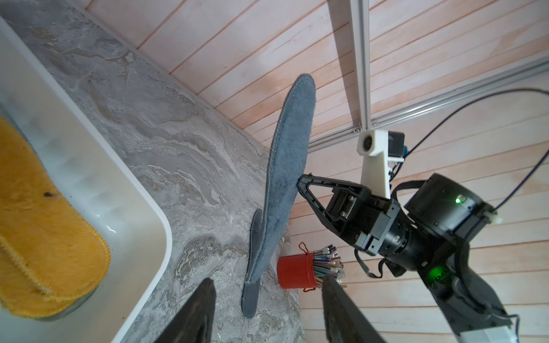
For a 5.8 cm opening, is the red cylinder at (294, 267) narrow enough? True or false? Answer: False
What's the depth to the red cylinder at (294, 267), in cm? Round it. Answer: 57 cm, roughly.
